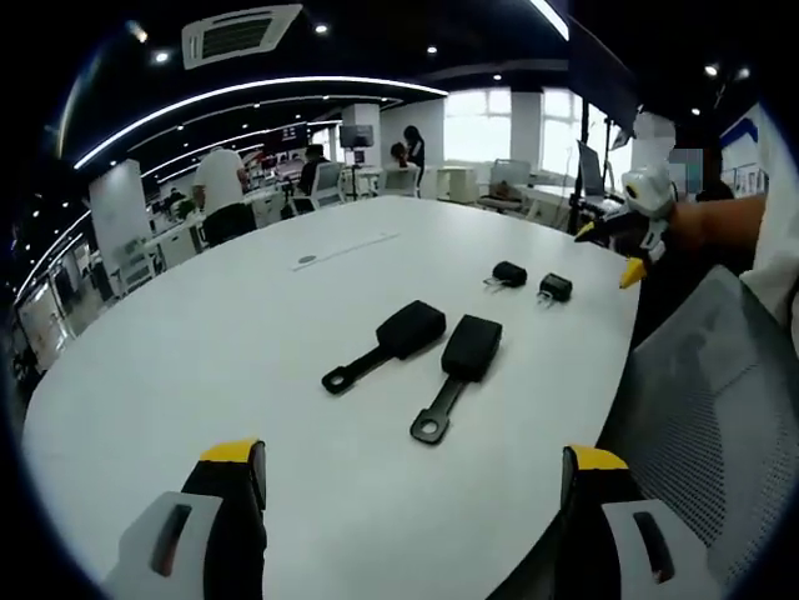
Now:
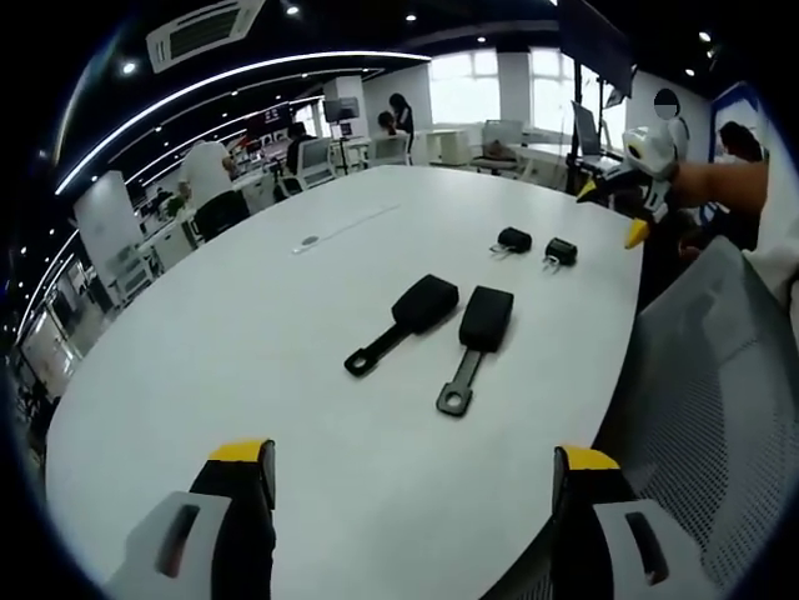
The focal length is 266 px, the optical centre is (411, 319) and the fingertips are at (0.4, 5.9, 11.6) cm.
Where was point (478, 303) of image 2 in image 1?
[464, 331]
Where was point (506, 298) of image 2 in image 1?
[494, 328]
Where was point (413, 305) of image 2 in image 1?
[398, 330]
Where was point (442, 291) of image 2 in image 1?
[429, 318]
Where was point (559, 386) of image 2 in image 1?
[545, 420]
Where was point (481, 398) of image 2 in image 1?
[458, 427]
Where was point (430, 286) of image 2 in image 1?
[417, 312]
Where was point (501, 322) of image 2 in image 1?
[487, 352]
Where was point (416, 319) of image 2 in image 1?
[399, 343]
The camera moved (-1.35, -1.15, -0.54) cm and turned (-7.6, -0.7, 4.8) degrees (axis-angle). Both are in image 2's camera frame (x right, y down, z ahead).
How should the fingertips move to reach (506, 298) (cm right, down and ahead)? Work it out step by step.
Same point in image 1: (494, 328)
Lens distortion: too large to triangulate
Depth: about 28.9 cm
Right of the camera: about 10.8 cm
Down from the camera: about -2.4 cm
From the fingertips = (right, down, depth) - fingertips = (10.8, -2.4, 28.9) - (0.4, 5.9, 11.6) = (10.4, -8.3, 17.3) cm
Would closing now pinch that exact spot? no
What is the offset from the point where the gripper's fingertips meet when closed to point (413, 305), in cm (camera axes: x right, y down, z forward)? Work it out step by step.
Same point in image 1: (398, 330)
Lens distortion: too large to triangulate
Depth: about 30.0 cm
Right of the camera = (x - centre x) * depth / focal length = (413 - 411) * 30.0 / 266 = 0.2 cm
Down from the camera = (y - centre y) * depth / focal length = (305 - 319) * 30.0 / 266 = -1.6 cm
From the fingertips = (right, down, depth) - fingertips = (0.2, -1.6, 30.0) - (0.4, 5.9, 11.6) = (-0.2, -7.5, 18.4) cm
Would closing now pinch that exact spot? no
